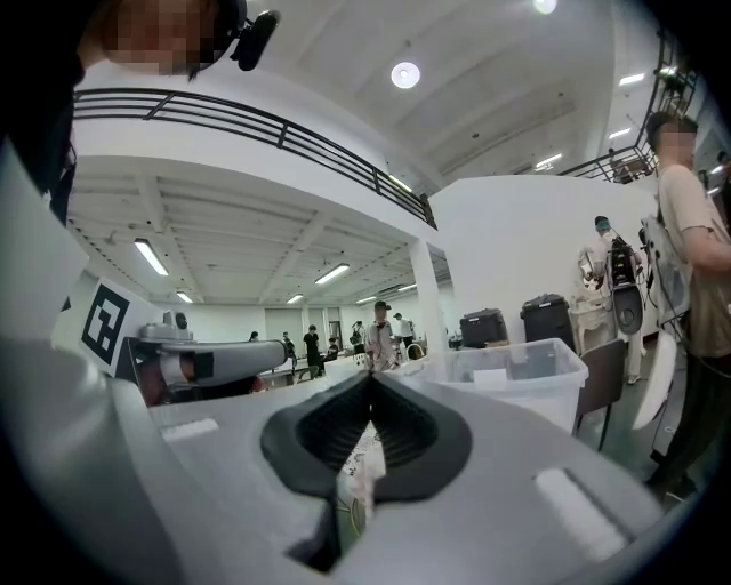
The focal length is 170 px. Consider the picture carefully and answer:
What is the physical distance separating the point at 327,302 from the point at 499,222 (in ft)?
15.875

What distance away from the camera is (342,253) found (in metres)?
3.197

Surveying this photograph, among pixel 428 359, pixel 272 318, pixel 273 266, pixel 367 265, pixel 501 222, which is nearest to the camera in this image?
pixel 428 359

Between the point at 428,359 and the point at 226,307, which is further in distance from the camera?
the point at 226,307

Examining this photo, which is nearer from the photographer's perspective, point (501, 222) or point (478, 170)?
point (501, 222)

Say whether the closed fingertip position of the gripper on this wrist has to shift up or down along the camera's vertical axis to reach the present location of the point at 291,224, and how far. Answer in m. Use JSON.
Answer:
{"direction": "up", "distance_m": 0.898}

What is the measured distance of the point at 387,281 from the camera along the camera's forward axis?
5279mm

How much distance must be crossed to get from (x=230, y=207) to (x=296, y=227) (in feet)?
2.899

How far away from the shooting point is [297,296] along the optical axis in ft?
15.794

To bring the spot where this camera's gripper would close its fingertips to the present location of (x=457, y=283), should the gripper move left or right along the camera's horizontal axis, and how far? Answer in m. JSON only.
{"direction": "right", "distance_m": 1.597}

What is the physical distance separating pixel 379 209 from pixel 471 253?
6.059 feet

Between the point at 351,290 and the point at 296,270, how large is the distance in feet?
6.853

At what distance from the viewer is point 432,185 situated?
4.732m

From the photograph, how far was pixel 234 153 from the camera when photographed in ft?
3.281

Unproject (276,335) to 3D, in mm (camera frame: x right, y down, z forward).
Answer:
(-2883, 1477, 4882)

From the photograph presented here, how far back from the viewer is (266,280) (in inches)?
152.80

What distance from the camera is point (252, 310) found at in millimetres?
4844

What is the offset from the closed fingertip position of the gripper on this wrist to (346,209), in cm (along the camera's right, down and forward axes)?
(-24.3, -89.4, 164.7)

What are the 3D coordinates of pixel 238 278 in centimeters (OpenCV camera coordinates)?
(-303.4, -22.1, 341.4)

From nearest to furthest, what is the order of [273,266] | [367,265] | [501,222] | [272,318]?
[501,222], [273,266], [367,265], [272,318]

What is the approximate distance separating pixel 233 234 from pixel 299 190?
1430 millimetres

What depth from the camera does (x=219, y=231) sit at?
1.849 meters

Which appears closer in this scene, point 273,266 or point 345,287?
point 273,266

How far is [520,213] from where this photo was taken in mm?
2167

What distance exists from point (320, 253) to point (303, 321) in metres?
2.933

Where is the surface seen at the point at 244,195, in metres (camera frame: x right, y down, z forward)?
(-1.308, -0.963, 1.452)

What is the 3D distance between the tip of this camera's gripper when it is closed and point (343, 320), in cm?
524.3
